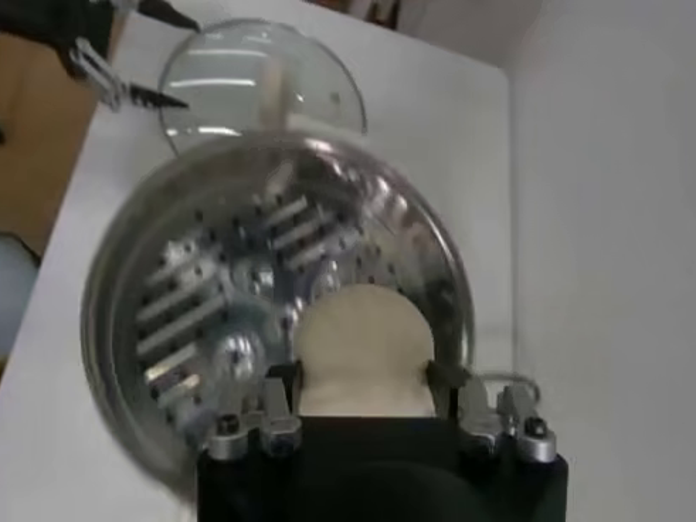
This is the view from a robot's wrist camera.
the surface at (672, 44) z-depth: 0.495 m
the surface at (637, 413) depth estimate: 0.441 m
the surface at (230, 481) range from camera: 0.129 m
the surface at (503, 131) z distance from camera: 0.753 m
